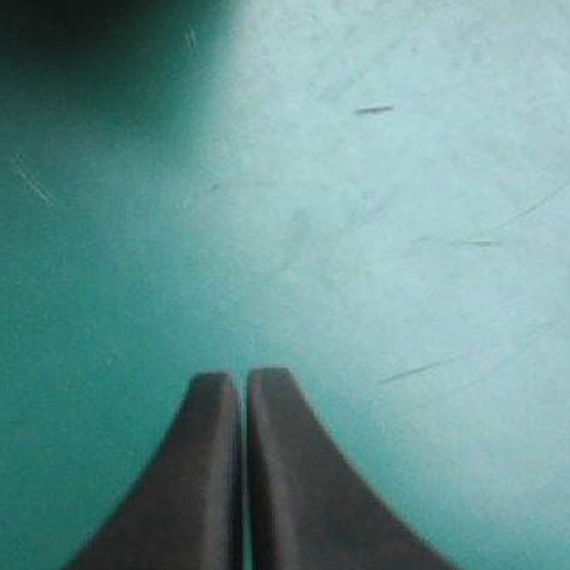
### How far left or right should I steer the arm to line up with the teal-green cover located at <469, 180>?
Right by 0.054 meters

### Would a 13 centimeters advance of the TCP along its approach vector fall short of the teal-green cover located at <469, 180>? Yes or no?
No

